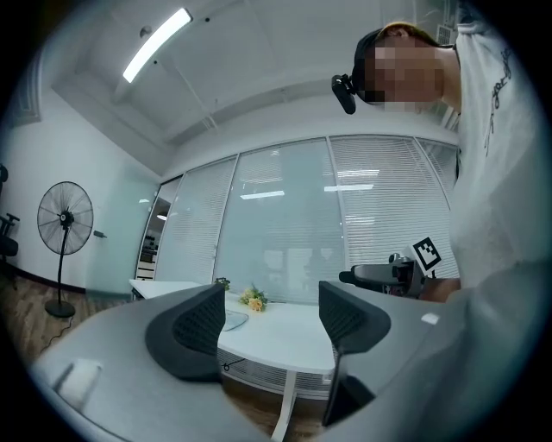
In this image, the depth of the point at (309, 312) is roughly 63.9 cm.
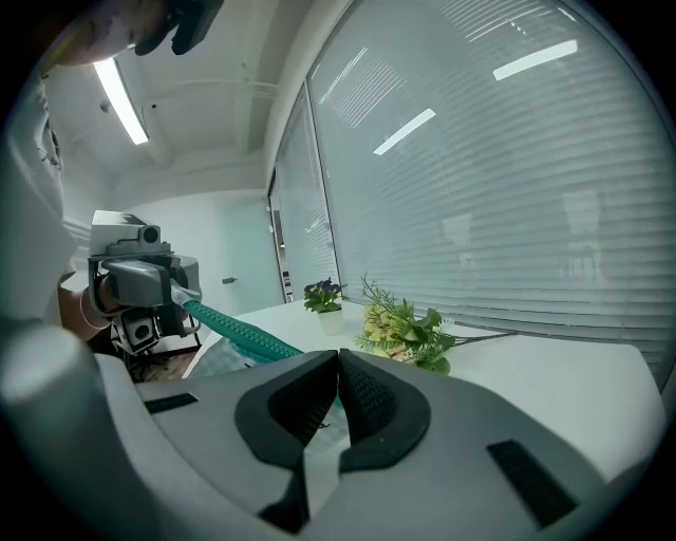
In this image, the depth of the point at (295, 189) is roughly 118.9 cm.
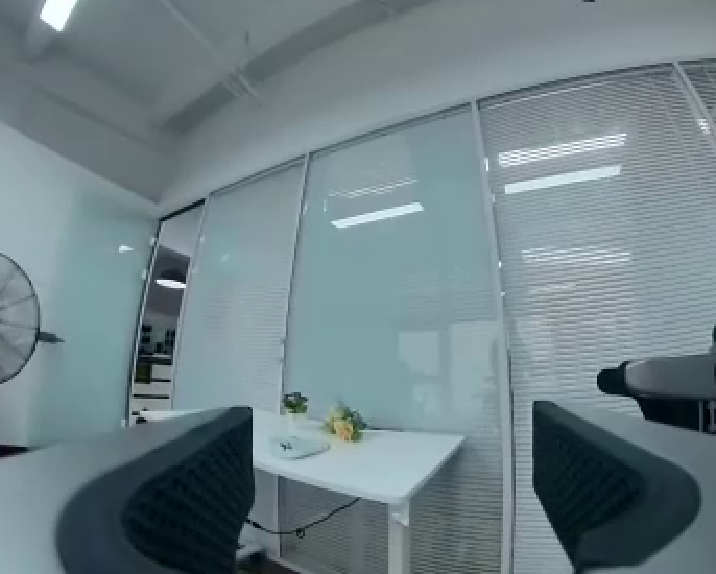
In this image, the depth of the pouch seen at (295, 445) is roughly 89.0 cm.
